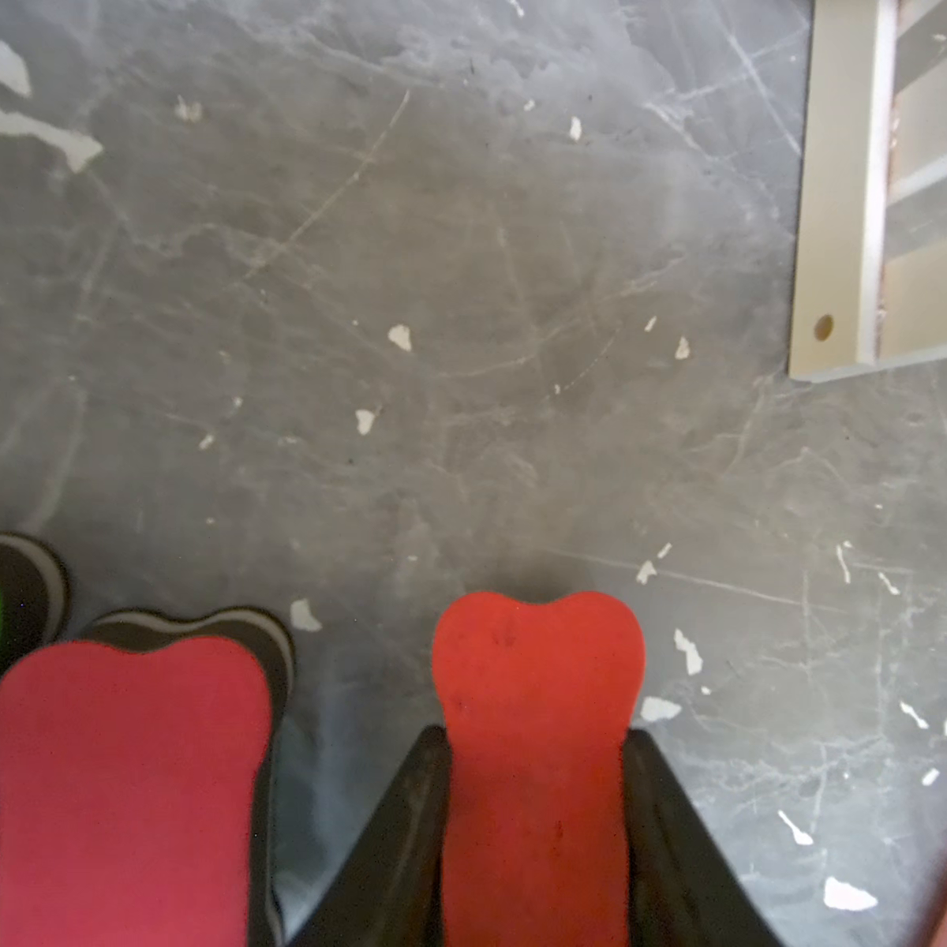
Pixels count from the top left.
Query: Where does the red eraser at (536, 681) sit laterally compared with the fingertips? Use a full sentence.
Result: With respect to the gripper tips, the lateral displacement of the red eraser at (536, 681) is 0.002 metres right.
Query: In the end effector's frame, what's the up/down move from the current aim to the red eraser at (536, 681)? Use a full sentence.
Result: To bring the jaws onto the red eraser at (536, 681) vertically in the wrist view, the gripper should travel 0.014 metres up.
